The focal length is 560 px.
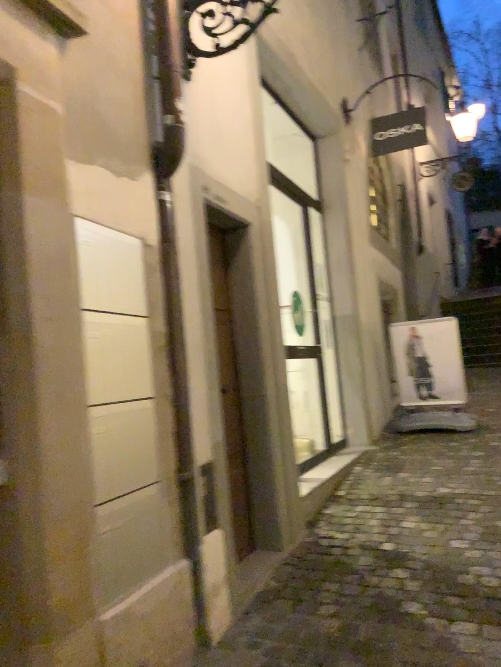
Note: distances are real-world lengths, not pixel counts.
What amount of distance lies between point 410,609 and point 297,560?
0.75 meters

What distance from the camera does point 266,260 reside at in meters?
3.41

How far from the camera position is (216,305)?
2844 millimetres

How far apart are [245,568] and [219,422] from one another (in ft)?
2.77

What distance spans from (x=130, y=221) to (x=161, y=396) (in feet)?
2.26

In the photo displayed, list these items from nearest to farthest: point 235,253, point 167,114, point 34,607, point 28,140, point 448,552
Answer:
1. point 34,607
2. point 28,140
3. point 167,114
4. point 448,552
5. point 235,253

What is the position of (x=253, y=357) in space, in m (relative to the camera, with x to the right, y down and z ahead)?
(0.02, 0.18, 3.32)

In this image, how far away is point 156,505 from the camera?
2072mm

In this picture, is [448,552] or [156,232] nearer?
[156,232]

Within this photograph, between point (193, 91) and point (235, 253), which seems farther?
point (235, 253)

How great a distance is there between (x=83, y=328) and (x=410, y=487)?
2.95 meters

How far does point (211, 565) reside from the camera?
2.32 metres

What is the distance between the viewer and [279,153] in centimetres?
478

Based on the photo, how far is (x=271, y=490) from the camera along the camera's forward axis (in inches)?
126

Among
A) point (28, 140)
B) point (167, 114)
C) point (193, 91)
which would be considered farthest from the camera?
point (193, 91)

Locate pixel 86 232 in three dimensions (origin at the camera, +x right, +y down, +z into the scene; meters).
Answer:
(-0.55, -0.32, 1.86)

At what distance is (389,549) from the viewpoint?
2992 millimetres

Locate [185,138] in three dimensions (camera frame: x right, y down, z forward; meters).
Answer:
(-0.30, -0.87, 2.56)

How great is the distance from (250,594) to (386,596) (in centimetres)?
63

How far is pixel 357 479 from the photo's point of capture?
4.23 meters

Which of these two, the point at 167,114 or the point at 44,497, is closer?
the point at 44,497

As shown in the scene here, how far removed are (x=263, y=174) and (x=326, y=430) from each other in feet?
7.88

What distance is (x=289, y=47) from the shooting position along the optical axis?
13.9 feet
